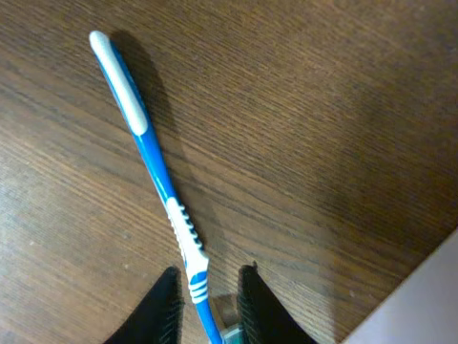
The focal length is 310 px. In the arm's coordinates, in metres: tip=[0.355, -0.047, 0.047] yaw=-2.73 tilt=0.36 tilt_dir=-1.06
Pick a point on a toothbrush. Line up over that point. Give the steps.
Toothbrush: pixel (113, 66)
Spot straight below the gripper: (215, 229)
Error right in the image: about -0.046 m
Error up in the image: about 0.076 m
Image right, in the arm's axes = (cos(yaw), sin(yaw)) = (cos(-2.73), sin(-2.73)) = (-0.916, -0.400)
Image up, in the arm's axes = (-sin(yaw), cos(yaw)) = (0.400, -0.916)
Move = error right * image right + error up * image up = -0.046 * (-0.916, -0.400) + 0.076 * (0.400, -0.916) = (0.073, -0.051) m
New position = tip + move = (0.355, -0.047) + (0.073, -0.051) = (0.428, -0.098) m
Distance to move = sqrt(0.073^2 + (-0.051)^2) = 0.089 m
Lined up to begin with (within 0.02 m)? 0.089 >= 0.02, so no
